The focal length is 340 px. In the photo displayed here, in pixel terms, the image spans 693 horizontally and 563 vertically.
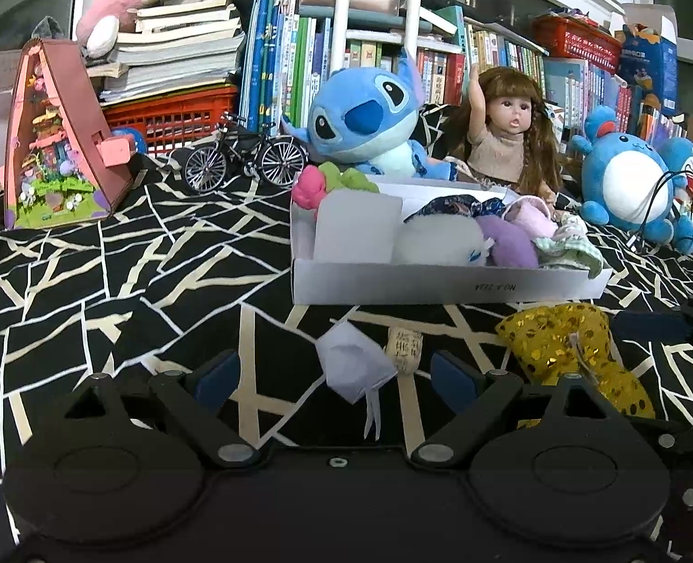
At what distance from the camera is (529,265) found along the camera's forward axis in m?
0.259

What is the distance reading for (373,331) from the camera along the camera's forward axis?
21.4cm

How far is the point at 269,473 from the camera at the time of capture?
0.178 feet

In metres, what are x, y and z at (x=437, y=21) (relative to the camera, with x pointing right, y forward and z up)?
(0.151, 0.423, 0.421)

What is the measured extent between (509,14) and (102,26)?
91.4 cm

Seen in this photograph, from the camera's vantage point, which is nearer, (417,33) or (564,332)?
(564,332)

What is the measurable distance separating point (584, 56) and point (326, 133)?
63.4 cm

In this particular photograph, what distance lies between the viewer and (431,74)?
0.486m

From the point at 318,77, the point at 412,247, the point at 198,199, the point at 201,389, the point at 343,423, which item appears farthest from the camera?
the point at 318,77

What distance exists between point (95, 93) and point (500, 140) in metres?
0.606

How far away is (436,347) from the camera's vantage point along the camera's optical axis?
206mm

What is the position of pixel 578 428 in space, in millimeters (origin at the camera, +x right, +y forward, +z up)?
(52, 58, -33)

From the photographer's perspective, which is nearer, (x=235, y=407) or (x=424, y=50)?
(x=235, y=407)

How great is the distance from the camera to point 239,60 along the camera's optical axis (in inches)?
15.54

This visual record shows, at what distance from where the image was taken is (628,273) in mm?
330

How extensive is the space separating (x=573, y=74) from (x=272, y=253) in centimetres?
70.3

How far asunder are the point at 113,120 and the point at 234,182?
222mm

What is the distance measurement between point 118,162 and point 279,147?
8.63 inches

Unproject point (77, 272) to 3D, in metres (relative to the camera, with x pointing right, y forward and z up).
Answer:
(-0.233, 0.230, 0.006)

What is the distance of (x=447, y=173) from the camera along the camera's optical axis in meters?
0.419

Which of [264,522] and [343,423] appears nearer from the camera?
[264,522]

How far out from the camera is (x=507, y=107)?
403mm

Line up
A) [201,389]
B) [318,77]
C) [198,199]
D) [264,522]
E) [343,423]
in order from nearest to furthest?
1. [264,522]
2. [201,389]
3. [343,423]
4. [198,199]
5. [318,77]
